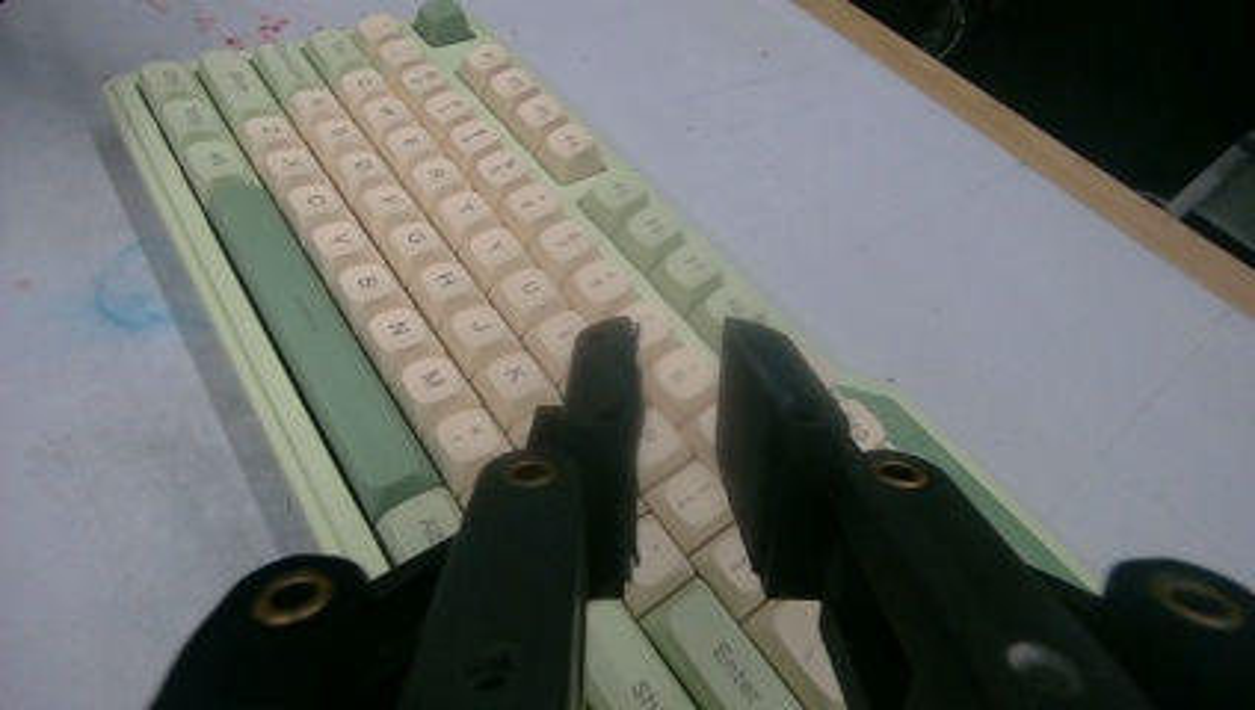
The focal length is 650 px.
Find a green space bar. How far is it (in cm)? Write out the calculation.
Pixel: (377, 451)
Edge pixels: (286, 359), (344, 324)
Apparent size = √((344 − 286)² + (359 − 324)²) = 68 px
Actual size ≈ 1.7 cm
Distance from the camera = focal length × actual size / apparent size = 650 × 1.7 / 68 = 16.2 cm
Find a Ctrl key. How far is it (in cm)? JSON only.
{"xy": [729, 678], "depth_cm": 13.3}
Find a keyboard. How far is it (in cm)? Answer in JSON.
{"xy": [412, 217], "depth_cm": 19.9}
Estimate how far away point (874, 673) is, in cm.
6.4
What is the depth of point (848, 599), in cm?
7.3
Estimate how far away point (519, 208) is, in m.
0.202
